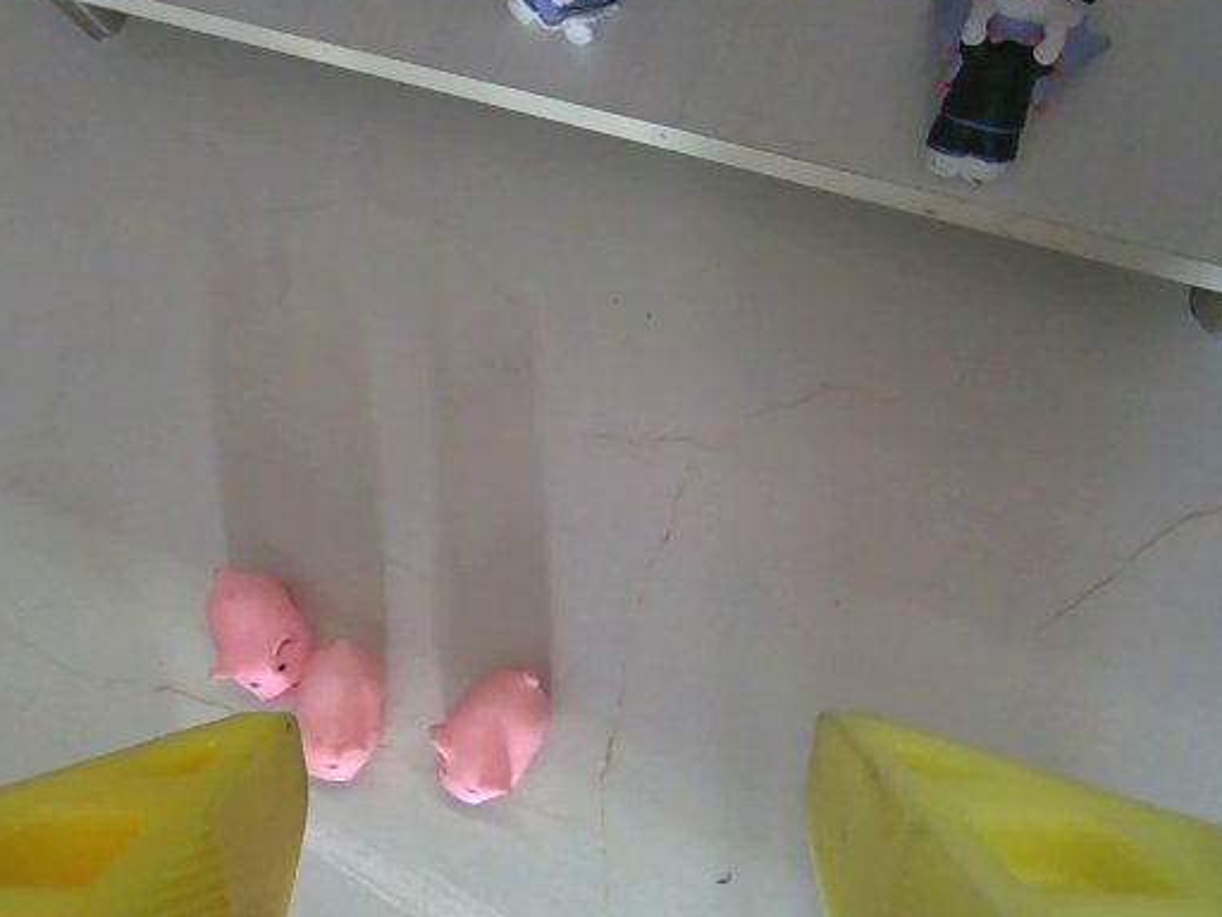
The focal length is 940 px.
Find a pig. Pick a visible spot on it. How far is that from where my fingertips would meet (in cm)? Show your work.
Where the fingertips would meet: at (557, 760), depth ≈ 9.4 cm
Pig: at (488, 741), depth ≈ 30.1 cm
Forward = object depth - fingertip depth = 30.1 - 9.4 = 20.7 cm
Right of the fingertips ≈ -1.9 cm
Down from the fingertips ≈ 6.8 cm
Straight-line distance = √(forward² + right² + down²) = √(20.7² + (-1.9)² + 6.8²) = 21.9 cm
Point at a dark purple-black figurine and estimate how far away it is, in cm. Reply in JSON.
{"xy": [1017, 37], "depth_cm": 23.5}
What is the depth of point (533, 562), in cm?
33.4
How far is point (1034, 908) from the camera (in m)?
0.058
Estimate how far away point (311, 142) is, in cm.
38.3
